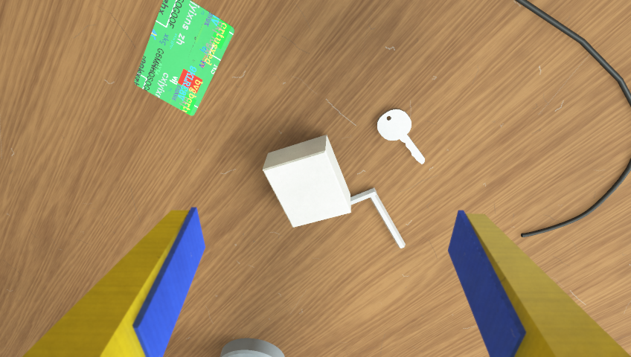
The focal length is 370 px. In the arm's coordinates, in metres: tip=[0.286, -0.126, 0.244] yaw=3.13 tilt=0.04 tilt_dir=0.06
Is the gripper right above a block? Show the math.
Block: pixel (308, 181)
Where the gripper would land: (336, 34)
Error right in the image ≈ -0.021 m
Error up in the image ≈ -0.113 m
Image right, in the arm's axes = (cos(yaw), sin(yaw)) = (cos(3.13), sin(3.13)) = (-1.000, 0.012)
Image up, in the arm's axes = (-sin(yaw), cos(yaw)) = (-0.012, -1.000)
Move = error right × image right + error up × image up = -0.021 × (-1.000, 0.012) + (-0.113) × (-0.012, -1.000) = (0.022, 0.113) m
Target = tip + move = (0.286, -0.126) + (0.022, 0.113) = (0.308, -0.013) m
Length of the move = √(0.022² + 0.113²) = 0.115 m
Lined up (within 0.02 m)? 0.115 ≥ 0.02, so no
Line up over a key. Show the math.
Key: pixel (398, 129)
Where the gripper would land: (336, 34)
Error right in the image ≈ 0.055 m
Error up in the image ≈ -0.076 m
Image right, in the arm's axes = (cos(yaw), sin(yaw)) = (cos(3.13), sin(3.13)) = (-1.000, 0.012)
Image up, in the arm's axes = (-sin(yaw), cos(yaw)) = (-0.012, -1.000)
Move = error right × image right + error up × image up = 0.055 × (-1.000, 0.012) + (-0.076) × (-0.012, -1.000) = (-0.054, 0.077) m
Target = tip + move = (0.286, -0.126) + (-0.054, 0.077) = (0.232, -0.049) m
Length of the move = √((-0.054)² + 0.077²) = 0.094 m
Already lined up (within 0.02 m)? 0.094 ≥ 0.02, so no
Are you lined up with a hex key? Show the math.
Hex key: pixel (382, 212)
Where the gripper would land: (336, 34)
Error right in the image ≈ 0.048 m
Error up in the image ≈ -0.162 m
Image right, in the arm's axes = (cos(yaw), sin(yaw)) = (cos(3.13), sin(3.13)) = (-1.000, 0.012)
Image up, in the arm's axes = (-sin(yaw), cos(yaw)) = (-0.012, -1.000)
Move = error right × image right + error up × image up = 0.048 × (-1.000, 0.012) + (-0.162) × (-0.012, -1.000) = (-0.046, 0.163) m
Target = tip + move = (0.286, -0.126) + (-0.046, 0.163) = (0.240, 0.037) m
Length of the move = √((-0.046)² + 0.163²) = 0.169 m
Lined up (within 0.02 m)? 0.169 ≥ 0.02, so no
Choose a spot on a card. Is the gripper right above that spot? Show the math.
Card: pixel (183, 53)
Where the gripper would land: (336, 34)
Error right in the image ≈ -0.121 m
Error up in the image ≈ -0.015 m
Image right, in the arm's axes = (cos(yaw), sin(yaw)) = (cos(3.13), sin(3.13)) = (-1.000, 0.012)
Image up, in the arm's axes = (-sin(yaw), cos(yaw)) = (-0.012, -1.000)
Move = error right × image right + error up × image up = -0.121 × (-1.000, 0.012) + (-0.015) × (-0.012, -1.000) = (0.121, 0.014) m
Target = tip + move = (0.286, -0.126) + (0.121, 0.014) = (0.407, -0.112) m
Length of the move = √(0.121² + 0.014²) = 0.122 m
Lined up (within 0.02 m)? 0.122 ≥ 0.02, so no
